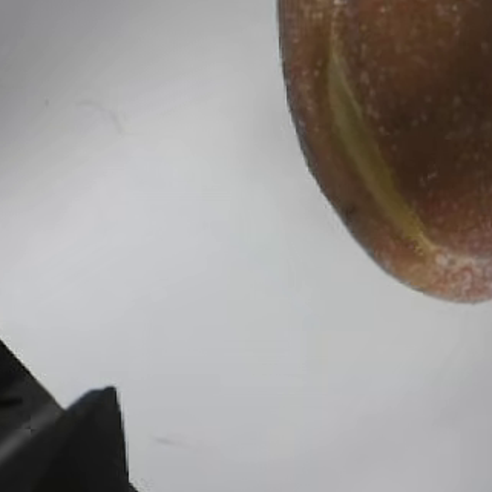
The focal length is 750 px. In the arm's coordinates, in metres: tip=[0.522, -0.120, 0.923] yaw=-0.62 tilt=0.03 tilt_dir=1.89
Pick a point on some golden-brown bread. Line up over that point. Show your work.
Golden-brown bread: at (422, 98)
Spot straight below the gripper: (323, 197)
Offset right in the picture ≈ 0.022 m
Offset up in the picture ≈ 0.041 m
Picture right, in the arm's axes = (cos(yaw), sin(yaw)) = (cos(-0.62), sin(-0.62)) = (0.814, -0.581)
Picture up, in the arm's axes = (-sin(yaw), cos(yaw)) = (0.581, 0.814)
Move = offset right · picture right + offset up · picture up = 0.022 · (0.814, -0.581) + 0.041 · (0.581, 0.814) = (0.042, 0.021) m
New position = tip + move = (0.522, -0.120) + (0.042, 0.021) = (0.564, -0.099) m
Length of the move = √(0.042² + 0.021²) = 0.047 m
Lined up already (within 0.02 m)? 0.047 ≥ 0.02, so no
